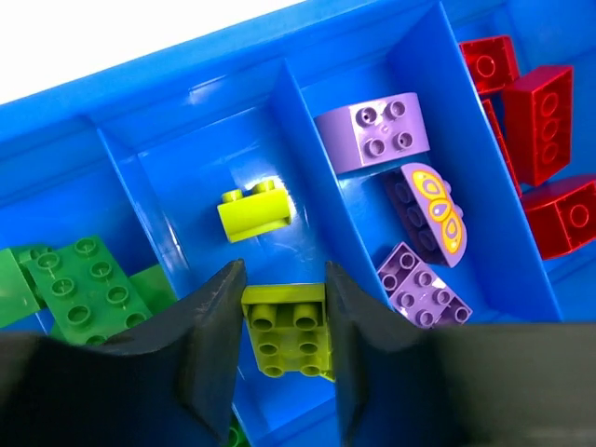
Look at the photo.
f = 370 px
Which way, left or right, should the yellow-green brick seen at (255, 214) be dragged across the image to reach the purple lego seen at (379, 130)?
right
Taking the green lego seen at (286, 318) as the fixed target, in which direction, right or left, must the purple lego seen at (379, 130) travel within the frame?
left
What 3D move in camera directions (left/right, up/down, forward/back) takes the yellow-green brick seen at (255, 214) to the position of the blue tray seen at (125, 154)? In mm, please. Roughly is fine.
left: 58, up: 27 and back: 3
